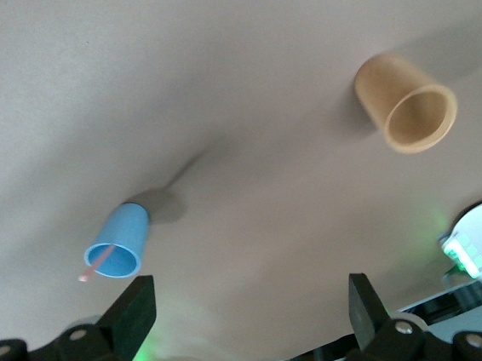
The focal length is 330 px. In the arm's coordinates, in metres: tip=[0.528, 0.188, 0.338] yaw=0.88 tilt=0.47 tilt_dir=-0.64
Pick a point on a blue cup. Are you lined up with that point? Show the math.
Blue cup: at (123, 231)
Spot straight below the gripper: (256, 64)
Error right in the picture ≈ -0.209 m
Error up in the picture ≈ -0.227 m
Picture right, in the arm's axes = (cos(yaw), sin(yaw)) = (cos(0.88), sin(0.88)) = (0.637, 0.771)
Picture up, in the arm's axes = (-sin(yaw), cos(yaw)) = (-0.771, 0.637)
Move = error right × picture right + error up × picture up = -0.209 × (0.637, 0.771) + (-0.227) × (-0.771, 0.637) = (0.042, -0.306) m
Goal = tip + move = (0.528, 0.188) + (0.042, -0.306) = (0.570, -0.118) m
Length of the move = √(0.042² + (-0.306)²) = 0.309 m
Lined up (within 0.02 m)? 0.309 ≥ 0.02, so no
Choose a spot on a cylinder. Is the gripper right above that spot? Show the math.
Cylinder: at (413, 109)
Spot straight below the gripper: (256, 64)
Error right in the picture ≈ 0.204 m
Error up in the picture ≈ -0.044 m
Picture right, in the arm's axes = (cos(yaw), sin(yaw)) = (cos(0.88), sin(0.88)) = (0.637, 0.771)
Picture up, in the arm's axes = (-sin(yaw), cos(yaw)) = (-0.771, 0.637)
Move = error right × picture right + error up × picture up = 0.204 × (0.637, 0.771) + (-0.044) × (-0.771, 0.637) = (0.164, 0.129) m
Goal = tip + move = (0.528, 0.188) + (0.164, 0.129) = (0.692, 0.317) m
Length of the move = √(0.164² + 0.129²) = 0.209 m
Lined up (within 0.02 m)? 0.209 ≥ 0.02, so no
